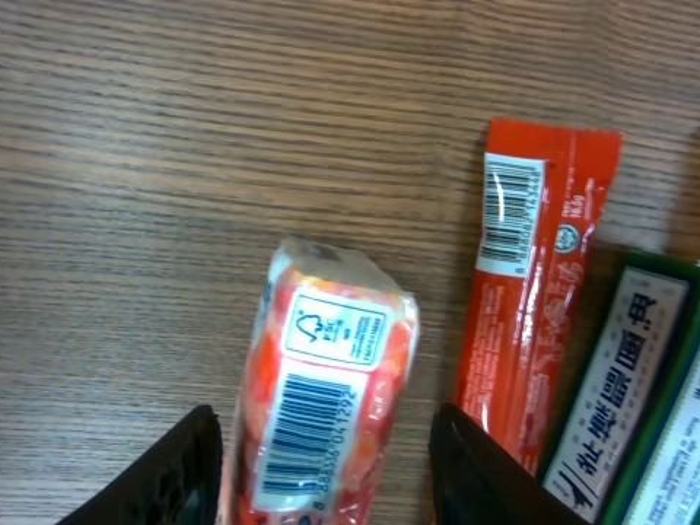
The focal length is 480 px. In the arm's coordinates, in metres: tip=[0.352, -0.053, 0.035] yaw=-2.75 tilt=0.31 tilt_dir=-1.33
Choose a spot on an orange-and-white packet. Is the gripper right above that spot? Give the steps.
Orange-and-white packet: pixel (328, 350)
Going straight down, the gripper lands at: (324, 431)
Gap right in the picture ≈ 0.000 m
Gap up in the picture ≈ 0.019 m
Picture right, in the arm's axes = (cos(yaw), sin(yaw)) = (cos(-2.75), sin(-2.75)) = (-0.924, -0.382)
Picture up, in the arm's axes = (-sin(yaw), cos(yaw)) = (0.382, -0.924)
Move = gap right × picture right + gap up × picture up = 0.000 × (-0.924, -0.382) + 0.019 × (0.382, -0.924) = (0.007, -0.018) m
Goal = tip + move = (0.352, -0.053) + (0.007, -0.018) = (0.359, -0.071) m
Length of the move = √(0.007² + (-0.018)²) = 0.019 m
Lined up (within 0.02 m)? 0.019 < 0.02, so yes
